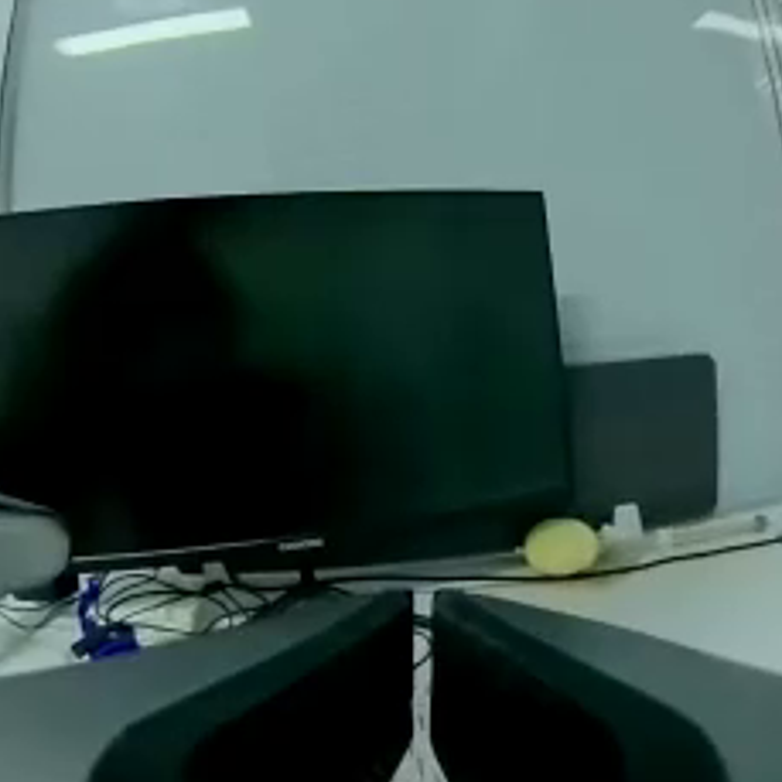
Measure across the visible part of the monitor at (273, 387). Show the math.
True span ≈ 38.0 cm
Edge pixels: (264, 195), (283, 567)
Span in pixels = √((283 - 264)² + (567 - 195)²) = 372 px
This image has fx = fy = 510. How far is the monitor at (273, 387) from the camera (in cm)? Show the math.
Distance from the camera = focal length · true span / span in pixels = 510 · 38.0 / 372 = 52.1 cm
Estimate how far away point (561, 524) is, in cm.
60.0
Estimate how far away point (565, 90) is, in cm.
72.4
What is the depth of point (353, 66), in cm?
70.0
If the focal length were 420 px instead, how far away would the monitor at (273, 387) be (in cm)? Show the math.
Distance from the camera = focal length · true span / span in pixels = 420 · 38.0 / 372 = 42.9 cm
